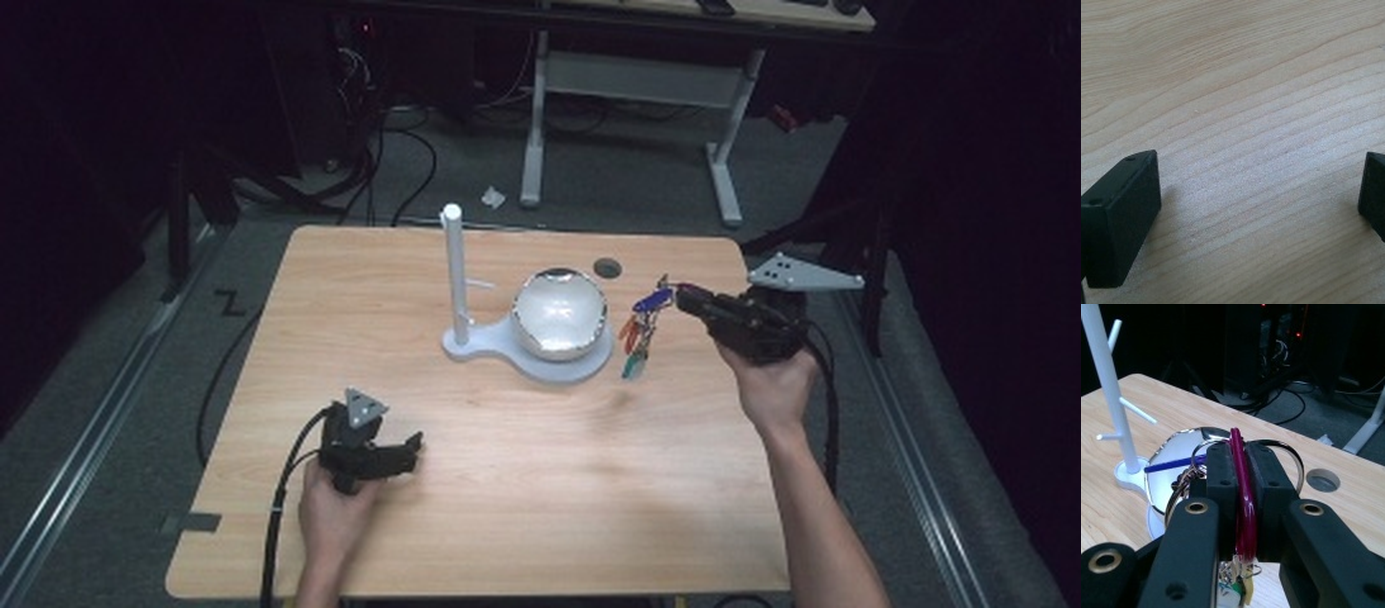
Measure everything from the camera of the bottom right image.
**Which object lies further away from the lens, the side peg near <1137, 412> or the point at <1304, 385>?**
Ranking the side peg near <1137, 412> and the point at <1304, 385> by depth, the farther comes out as the point at <1304, 385>.

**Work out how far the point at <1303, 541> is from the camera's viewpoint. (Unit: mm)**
Along the camera's viewing axis, the point at <1303, 541> is 65 millimeters out.

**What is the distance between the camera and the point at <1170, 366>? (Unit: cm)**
The point at <1170, 366> appears at a camera distance of 153.9 centimeters.

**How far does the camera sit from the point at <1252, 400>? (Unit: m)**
The point at <1252, 400> appears at a camera distance of 1.800 meters.

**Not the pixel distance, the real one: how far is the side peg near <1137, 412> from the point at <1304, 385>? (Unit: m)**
The side peg near <1137, 412> and the point at <1304, 385> sit about 1.801 meters from each other.

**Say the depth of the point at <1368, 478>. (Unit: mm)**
In this image, the depth of the point at <1368, 478> is roughly 428 millimeters.

